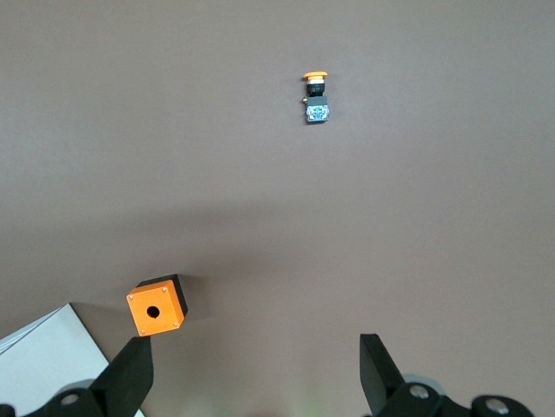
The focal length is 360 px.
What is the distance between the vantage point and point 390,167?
2.023ft

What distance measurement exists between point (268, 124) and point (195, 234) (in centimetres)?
23.3

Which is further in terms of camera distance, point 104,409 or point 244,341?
point 244,341

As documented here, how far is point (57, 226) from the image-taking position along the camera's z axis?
0.634 meters

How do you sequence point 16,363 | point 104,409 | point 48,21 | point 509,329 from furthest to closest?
point 509,329 > point 48,21 > point 16,363 > point 104,409

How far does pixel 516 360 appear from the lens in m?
0.679

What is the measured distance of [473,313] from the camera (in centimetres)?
66.3

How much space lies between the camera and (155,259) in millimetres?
644

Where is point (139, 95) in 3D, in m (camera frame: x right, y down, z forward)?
(-0.233, -0.190, 0.597)

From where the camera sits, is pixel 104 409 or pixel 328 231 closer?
pixel 104 409

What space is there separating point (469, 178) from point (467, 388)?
1.369ft

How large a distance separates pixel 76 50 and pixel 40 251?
360mm

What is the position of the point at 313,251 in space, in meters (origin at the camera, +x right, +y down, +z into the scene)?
(0.065, 0.079, 0.642)

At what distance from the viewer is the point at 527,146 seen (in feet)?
2.002

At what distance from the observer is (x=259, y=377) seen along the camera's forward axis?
2.248 feet

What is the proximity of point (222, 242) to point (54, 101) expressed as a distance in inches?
14.69

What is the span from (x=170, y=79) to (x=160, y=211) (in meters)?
0.227

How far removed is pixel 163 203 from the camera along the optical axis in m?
0.628

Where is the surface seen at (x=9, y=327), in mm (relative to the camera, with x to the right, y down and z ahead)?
(-509, 227, 666)

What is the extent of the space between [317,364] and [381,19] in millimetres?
627

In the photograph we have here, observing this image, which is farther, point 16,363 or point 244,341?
point 244,341

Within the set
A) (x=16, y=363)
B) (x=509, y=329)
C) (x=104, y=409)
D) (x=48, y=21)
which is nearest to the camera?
(x=104, y=409)

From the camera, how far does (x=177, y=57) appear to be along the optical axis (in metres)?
0.586
